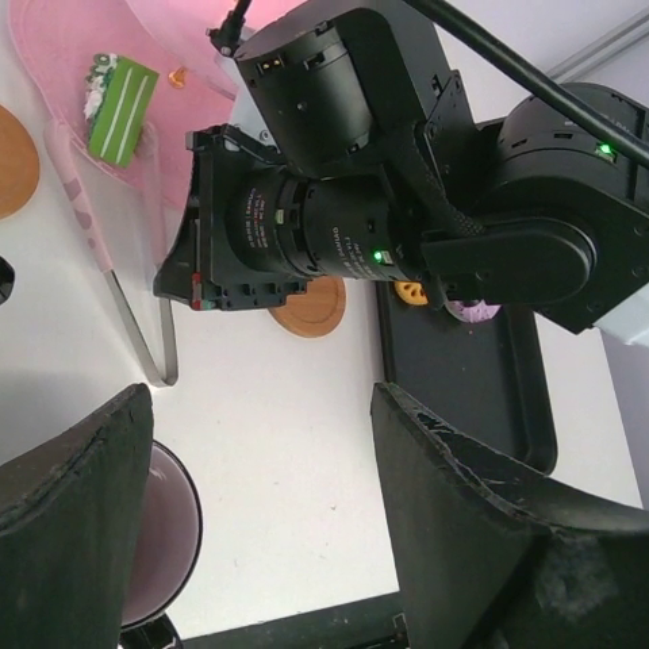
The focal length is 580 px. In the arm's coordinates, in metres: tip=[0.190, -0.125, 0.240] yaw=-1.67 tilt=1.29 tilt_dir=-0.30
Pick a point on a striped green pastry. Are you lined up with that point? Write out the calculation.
Striped green pastry: at (119, 81)
Spot straight below the gripper: (29, 475)
Offset right in the image ≈ 0.012 m
Offset up in the image ≈ 0.253 m
Image right, in the arm's axes = (cos(yaw), sin(yaw)) = (cos(-1.67), sin(-1.67)) = (-0.099, -0.995)
Image up, in the arm's axes = (-sin(yaw), cos(yaw)) = (0.995, -0.099)
Move = offset right · image right + offset up · image up = 0.012 · (-0.099, -0.995) + 0.253 · (0.995, -0.099) = (0.251, -0.037) m
New position = tip + move = (0.190, -0.125) + (0.251, -0.037) = (0.441, -0.162) m
Length of the move = √(0.251² + (-0.037)²) = 0.254 m
Lined up (within 0.02 m)? 0.254 ≥ 0.02, so no
